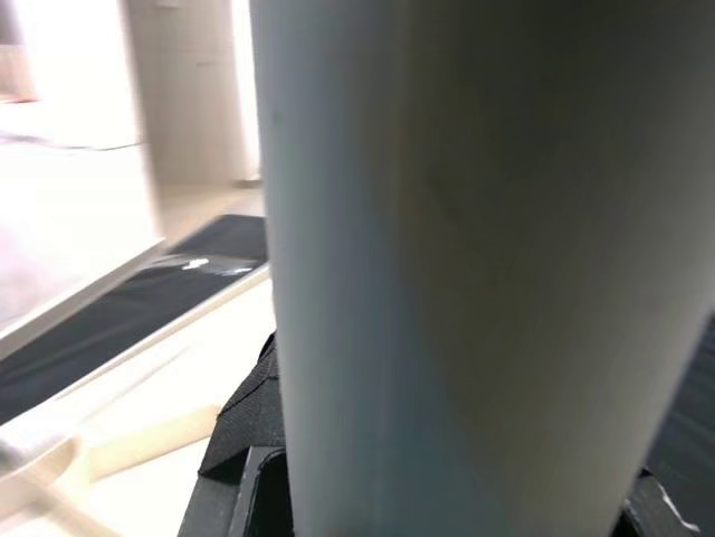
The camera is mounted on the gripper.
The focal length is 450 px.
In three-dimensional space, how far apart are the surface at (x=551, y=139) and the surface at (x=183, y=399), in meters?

0.397 m

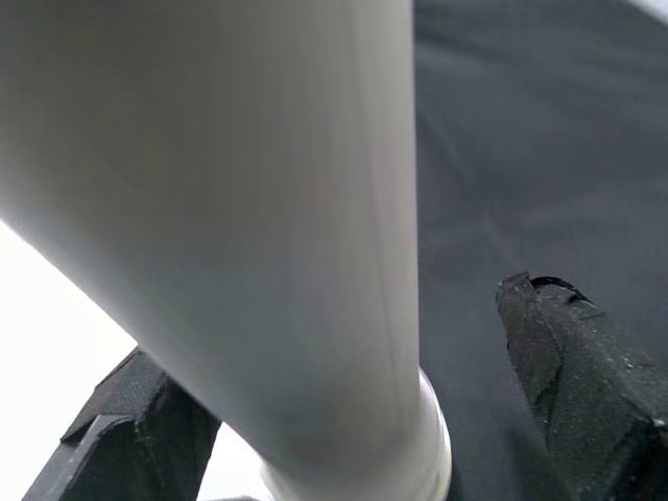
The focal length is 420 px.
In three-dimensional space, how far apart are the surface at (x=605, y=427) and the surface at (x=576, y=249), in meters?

0.182 m

